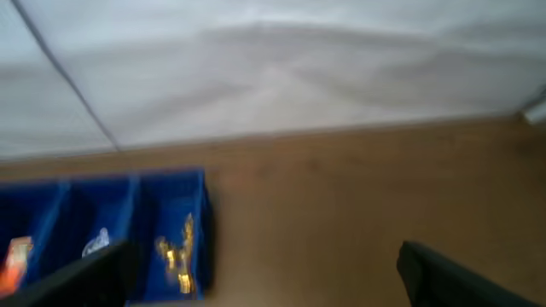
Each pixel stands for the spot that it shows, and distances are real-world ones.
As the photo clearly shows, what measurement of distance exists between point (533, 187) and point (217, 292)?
21.07 inches

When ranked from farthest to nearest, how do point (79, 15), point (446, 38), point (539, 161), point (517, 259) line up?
point (539, 161), point (446, 38), point (517, 259), point (79, 15)

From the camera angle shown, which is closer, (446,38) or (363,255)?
(363,255)

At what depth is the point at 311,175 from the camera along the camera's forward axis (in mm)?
492

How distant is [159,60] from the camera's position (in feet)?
1.340

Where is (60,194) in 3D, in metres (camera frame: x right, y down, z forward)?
(-0.294, 0.053, 0.386)

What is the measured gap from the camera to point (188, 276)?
0.381 metres

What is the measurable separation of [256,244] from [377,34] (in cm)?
36.3

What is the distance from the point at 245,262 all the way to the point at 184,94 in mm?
280

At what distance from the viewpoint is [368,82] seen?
48.3cm

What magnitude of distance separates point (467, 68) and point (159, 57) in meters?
0.513

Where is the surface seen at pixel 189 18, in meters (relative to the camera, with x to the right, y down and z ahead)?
(-0.109, -0.184, 0.370)

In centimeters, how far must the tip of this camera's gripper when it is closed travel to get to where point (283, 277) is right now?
31.6

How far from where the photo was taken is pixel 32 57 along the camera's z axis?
38.8cm

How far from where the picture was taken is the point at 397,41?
429mm

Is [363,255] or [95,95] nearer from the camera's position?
[363,255]

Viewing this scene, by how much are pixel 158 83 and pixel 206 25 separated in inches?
4.97

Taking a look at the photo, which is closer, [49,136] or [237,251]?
[237,251]

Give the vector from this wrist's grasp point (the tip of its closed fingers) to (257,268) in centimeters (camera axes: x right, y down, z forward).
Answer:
(-2.0, 12.7, 29.3)

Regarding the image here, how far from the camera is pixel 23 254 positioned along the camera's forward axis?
1.188 feet

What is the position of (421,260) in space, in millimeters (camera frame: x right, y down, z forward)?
(46, 32, 85)

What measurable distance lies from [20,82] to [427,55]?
634mm

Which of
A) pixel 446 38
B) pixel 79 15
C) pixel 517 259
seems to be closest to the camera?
pixel 79 15

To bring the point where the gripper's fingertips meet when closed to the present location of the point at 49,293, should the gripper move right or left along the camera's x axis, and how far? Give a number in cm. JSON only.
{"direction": "left", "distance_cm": 5.0}

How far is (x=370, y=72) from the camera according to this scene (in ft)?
1.538

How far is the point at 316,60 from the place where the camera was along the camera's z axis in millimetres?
440

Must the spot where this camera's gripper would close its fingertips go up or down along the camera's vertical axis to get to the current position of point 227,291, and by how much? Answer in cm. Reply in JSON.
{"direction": "down", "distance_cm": 15.1}
